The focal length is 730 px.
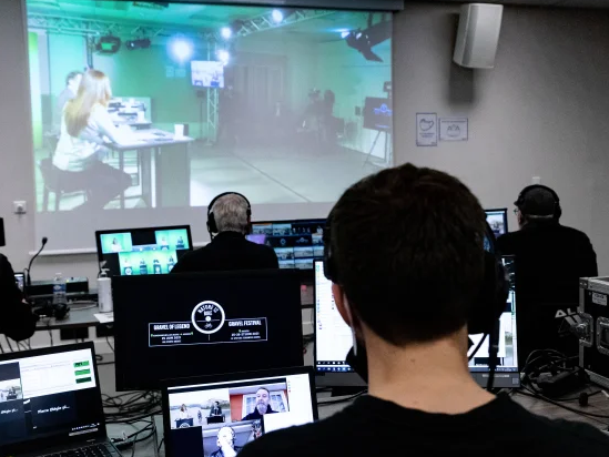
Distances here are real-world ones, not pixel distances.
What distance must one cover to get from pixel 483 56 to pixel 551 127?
1098mm

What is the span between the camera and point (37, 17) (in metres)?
5.13

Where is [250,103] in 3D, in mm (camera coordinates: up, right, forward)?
(971, -423, 5722)

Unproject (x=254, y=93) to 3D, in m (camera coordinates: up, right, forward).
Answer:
(1.05, -0.39, 5.72)

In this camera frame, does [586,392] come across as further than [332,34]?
No

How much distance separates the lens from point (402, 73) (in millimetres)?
6065

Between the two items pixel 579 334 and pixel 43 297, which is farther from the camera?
pixel 43 297

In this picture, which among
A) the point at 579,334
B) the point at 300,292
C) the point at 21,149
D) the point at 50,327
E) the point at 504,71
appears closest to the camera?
the point at 300,292

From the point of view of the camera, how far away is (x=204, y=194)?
18.8 ft

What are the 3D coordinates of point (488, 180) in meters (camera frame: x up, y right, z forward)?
(0.42, 1.60, 6.35)

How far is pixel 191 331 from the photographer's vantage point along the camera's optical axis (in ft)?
6.35

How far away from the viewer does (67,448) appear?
180cm

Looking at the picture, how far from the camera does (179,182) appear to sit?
5.66 m

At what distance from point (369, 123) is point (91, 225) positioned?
2365 millimetres

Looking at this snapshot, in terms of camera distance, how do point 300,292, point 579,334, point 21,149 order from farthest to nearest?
1. point 21,149
2. point 579,334
3. point 300,292

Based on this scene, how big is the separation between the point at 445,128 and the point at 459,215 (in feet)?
18.0

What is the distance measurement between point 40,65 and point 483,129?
11.8 feet

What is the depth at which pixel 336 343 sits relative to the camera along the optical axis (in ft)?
6.93

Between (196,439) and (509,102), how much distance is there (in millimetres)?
5376

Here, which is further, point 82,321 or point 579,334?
point 82,321

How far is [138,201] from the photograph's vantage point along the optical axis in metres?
5.56

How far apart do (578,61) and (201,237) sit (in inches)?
146

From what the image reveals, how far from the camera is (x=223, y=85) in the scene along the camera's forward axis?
18.5ft
